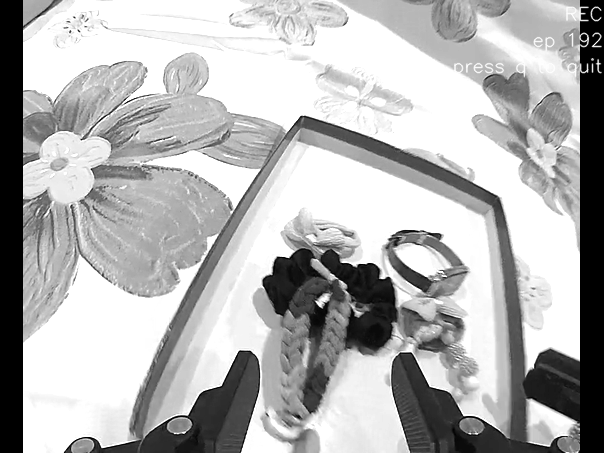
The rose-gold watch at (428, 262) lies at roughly 256 mm from the camera.
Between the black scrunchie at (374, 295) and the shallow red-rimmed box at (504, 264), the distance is 134 mm.
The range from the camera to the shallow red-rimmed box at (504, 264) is 251 mm.
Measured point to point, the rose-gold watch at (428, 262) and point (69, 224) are 265 mm apart.
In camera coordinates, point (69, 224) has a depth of 192 mm.
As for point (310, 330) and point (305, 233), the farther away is point (305, 233).
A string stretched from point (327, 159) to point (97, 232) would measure 200 mm.
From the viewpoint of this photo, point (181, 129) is 267 mm away.
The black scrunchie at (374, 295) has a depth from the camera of 207 mm.
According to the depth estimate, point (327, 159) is 305 mm from the camera.
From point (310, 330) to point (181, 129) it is 194 mm.
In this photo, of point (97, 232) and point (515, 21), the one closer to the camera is point (97, 232).
